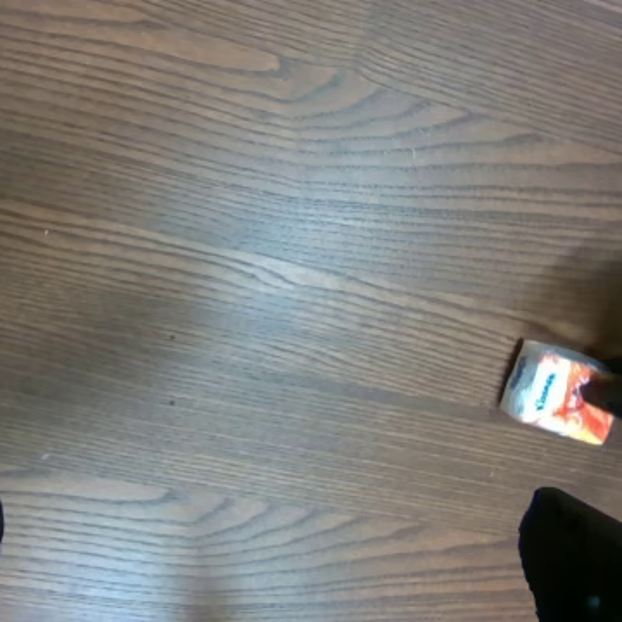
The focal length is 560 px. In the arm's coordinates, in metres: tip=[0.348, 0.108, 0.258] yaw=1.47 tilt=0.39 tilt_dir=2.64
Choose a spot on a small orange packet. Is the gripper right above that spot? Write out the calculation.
Small orange packet: at (546, 405)
Spot straight below the gripper: (188, 323)
Error right in the picture ≈ 0.241 m
Error up in the picture ≈ -0.054 m
Picture right, in the arm's axes = (cos(yaw), sin(yaw)) = (cos(1.47), sin(1.47)) = (0.101, 0.995)
Picture up, in the arm's axes = (-sin(yaw), cos(yaw)) = (-0.995, 0.101)
Move = error right × picture right + error up × picture up = 0.241 × (0.101, 0.995) + (-0.054) × (-0.995, 0.101) = (0.078, 0.234) m
Goal = tip + move = (0.348, 0.108) + (0.078, 0.234) = (0.426, 0.342) m
Length of the move = √(0.078² + 0.234²) = 0.247 m
Lined up (within 0.02 m)? 0.247 ≥ 0.02, so no
